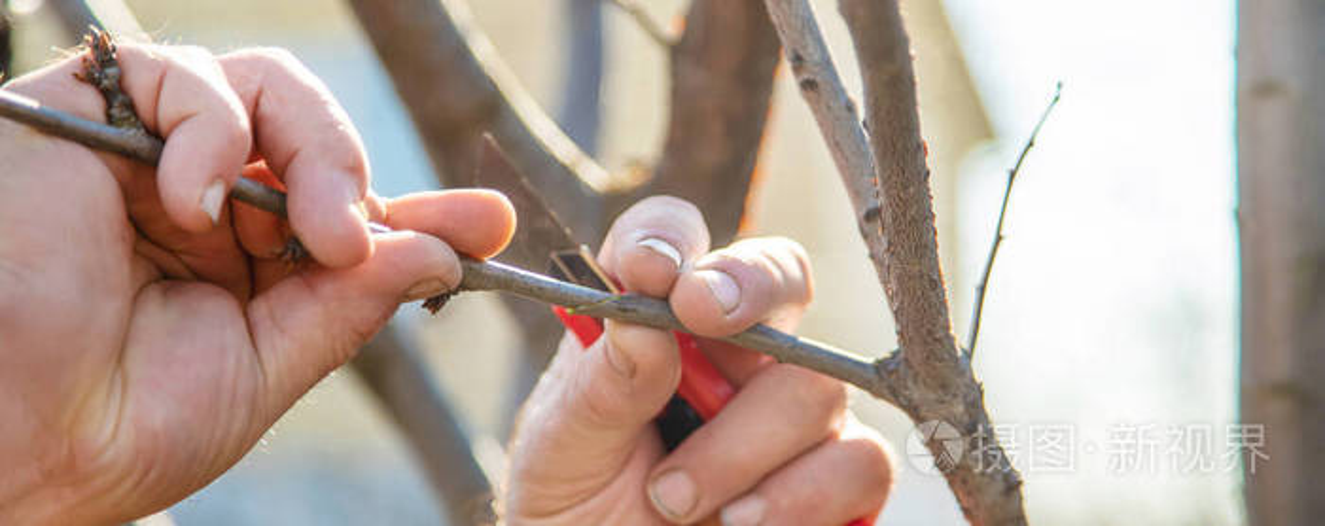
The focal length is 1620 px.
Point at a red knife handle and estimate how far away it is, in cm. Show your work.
Position in the image: (693, 366)
Edges: (553, 307), (731, 396)
Size in the image = √((731 - 553)² + (396 - 307)²) = 199 px
Real size ≈ 5.2 cm
Distance = focal length · real size / size in the image = 1620 · 5.2 / 199 = 42.3 cm
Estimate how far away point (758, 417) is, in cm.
41.5
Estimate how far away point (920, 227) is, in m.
0.329
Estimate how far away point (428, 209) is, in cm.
34.9
